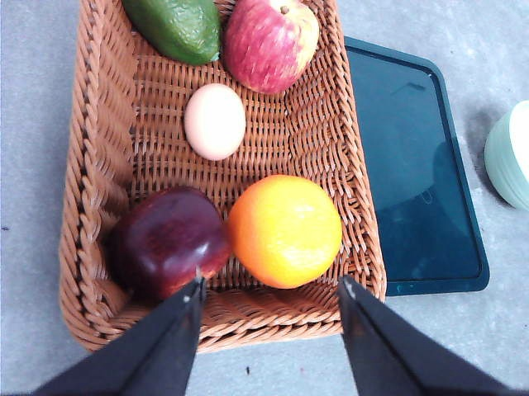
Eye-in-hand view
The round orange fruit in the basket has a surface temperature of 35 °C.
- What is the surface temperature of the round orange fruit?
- 35 °C
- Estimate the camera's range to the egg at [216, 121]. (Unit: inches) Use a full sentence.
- Along the camera's viewing axis, the egg at [216, 121] is 10.4 inches out.
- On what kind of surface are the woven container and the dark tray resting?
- A grey, mottled surface
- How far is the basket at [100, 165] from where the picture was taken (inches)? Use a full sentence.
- The distance between the camera and the basket at [100, 165] comes out to 8.4 inches.
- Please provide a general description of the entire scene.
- A brown wicker basket holds a green item, a red apple, an egg, a dark purplish-red item and a round orange fruit. A dark teal tray lies partly beside the basket, and a pale green rounded object is visible at the right edge. Two dark gripper fingers extend into view from the bottom.
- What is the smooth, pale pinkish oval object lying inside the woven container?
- An egg
